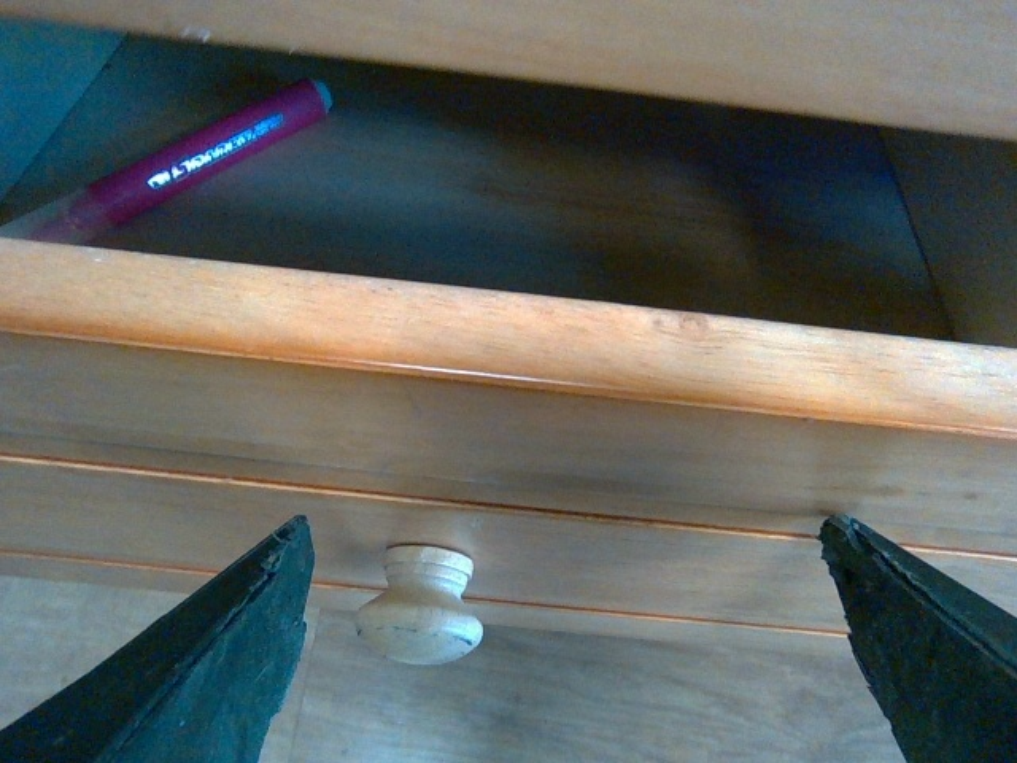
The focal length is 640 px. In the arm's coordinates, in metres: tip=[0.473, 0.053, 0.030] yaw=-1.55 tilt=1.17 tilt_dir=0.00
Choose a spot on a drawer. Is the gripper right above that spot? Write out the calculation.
Drawer: pixel (636, 461)
Going straight down, the gripper lands at: (558, 531)
Gap right in the image ≈ 0.008 m
Gap up in the image ≈ 0.000 m
Image right, in the arm's axes = (cos(yaw), sin(yaw)) = (cos(-1.55), sin(-1.55)) = (0.021, -1.000)
Image up, in the arm's axes = (-sin(yaw), cos(yaw)) = (1.000, 0.021)
Move = gap right × image right + gap up × image up = 0.008 × (0.021, -1.000) + 0.000 × (1.000, 0.021) = (0.000, -0.008) m
Target = tip + move = (0.473, 0.053) + (0.000, -0.008) = (0.473, 0.045) m
Distance to move = √(0.000² + (-0.008)²) = 0.008 m
Lined up (within 0.02 m)? 0.008 < 0.02, so yes
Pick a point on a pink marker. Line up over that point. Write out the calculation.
Pink marker: pixel (197, 154)
Going straight down, the gripper lands at: (558, 531)
Gap right in the image ≈ -0.117 m
Gap up in the image ≈ 0.156 m
Image right, in the arm's axes = (cos(yaw), sin(yaw)) = (cos(-1.55), sin(-1.55)) = (0.021, -1.000)
Image up, in the arm's axes = (-sin(yaw), cos(yaw)) = (1.000, 0.021)
Move = gap right × image right + gap up × image up = -0.117 × (0.021, -1.000) + 0.156 × (1.000, 0.021) = (0.154, 0.120) m
Target = tip + move = (0.473, 0.053) + (0.154, 0.120) = (0.627, 0.173) m
Distance to move = √(0.154² + 0.120²) = 0.195 m
Lined up before the move (within 0.02 m)? 0.195 ≥ 0.02, so no
